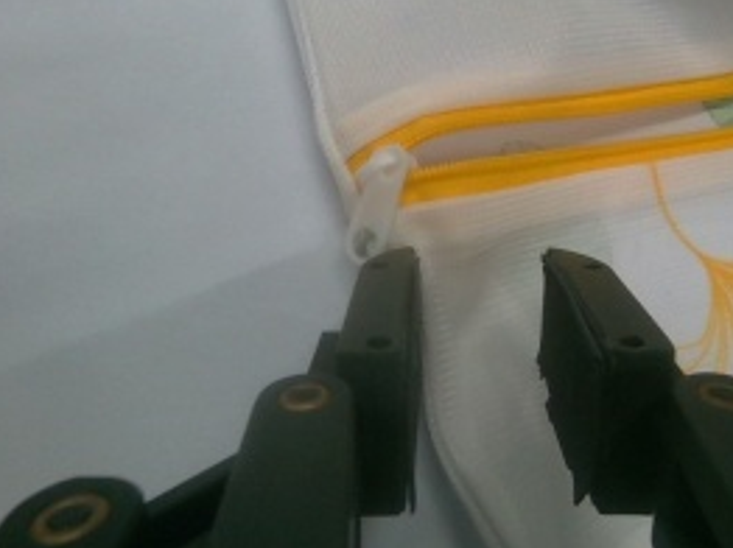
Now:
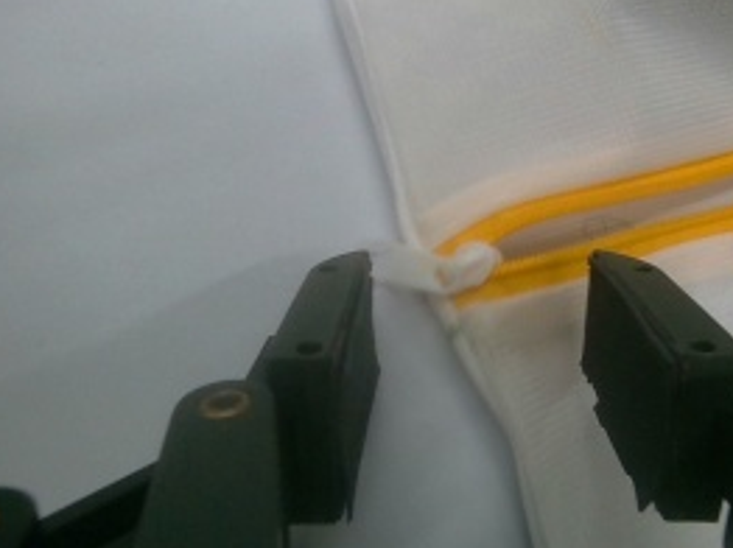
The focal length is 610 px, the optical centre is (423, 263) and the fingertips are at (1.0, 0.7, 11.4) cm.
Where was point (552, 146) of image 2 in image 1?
[474, 66]
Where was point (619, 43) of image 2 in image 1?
out of view
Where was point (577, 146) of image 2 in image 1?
[499, 68]
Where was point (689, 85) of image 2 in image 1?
[613, 17]
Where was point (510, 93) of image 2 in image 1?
[436, 11]
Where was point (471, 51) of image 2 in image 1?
out of view
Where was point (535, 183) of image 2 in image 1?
[455, 101]
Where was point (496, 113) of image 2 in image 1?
[421, 30]
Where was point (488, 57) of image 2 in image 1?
out of view
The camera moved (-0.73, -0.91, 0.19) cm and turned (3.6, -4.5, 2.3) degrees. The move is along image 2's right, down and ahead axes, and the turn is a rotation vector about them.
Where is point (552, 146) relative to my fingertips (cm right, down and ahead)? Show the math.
Same point in image 1: (474, 66)
Lens distortion: small
Without the rotation = (474, 66) rotated by (-3.6, 4.5, -2.3) degrees = (514, 103)
Parallax in y = 103 - 146 = -43 px
Pixels from centre = 103 - 263 = -160 px
Depth = (focal length × move down - pixels from centre × move ahead) / parallax = (610 × (-0.91) - (-160) × 0.19) / (-43) = (-555.1 - (-30.4)) / (-43) = -524.7 / (-43) = 12.2 cm
Right of the camera = (x - centre x) × depth / focal length = (552 - 423) × 12.2 / 610 = 2.6 cm
Down from the camera = (y - centre y) × depth / focal length = (146 - 263) × 12.2 / 610 = -2.3 cm
Offset = (right, down, depth) - fingertips = (2.6, -2.3, 12.2) - (1.0, 0.7, 11.4) = (1.6, -3.0, 0.8) cm
Between the fingers? no
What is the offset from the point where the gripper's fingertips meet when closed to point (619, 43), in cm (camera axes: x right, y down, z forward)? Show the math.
Same point in image 1: out of view, so can't triangulate
Depth ≈ 14.1 cm
Right of the camera = (x - centre x) × depth / focal length = (619 - 423) × 14.1 / 610 = 4.5 cm
Down from the camera = (y - centre y) × depth / focal length = (43 - 263) × 14.1 / 610 = -5.1 cm
Offset = (right, down, depth) - fingertips = (4.5, -5.1, 14.1) - (1.0, 0.7, 11.4) = (3.5, -5.8, 2.7) cm
Between the fingers? no
